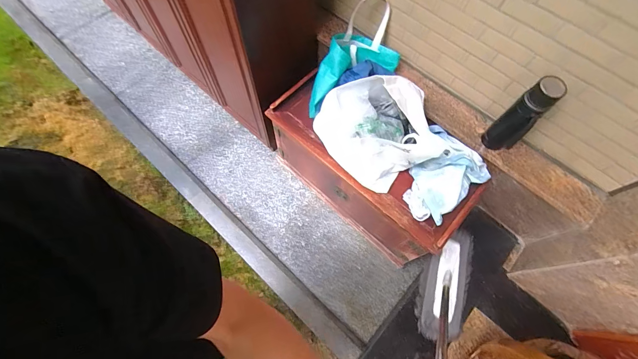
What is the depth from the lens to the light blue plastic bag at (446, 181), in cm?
100.2
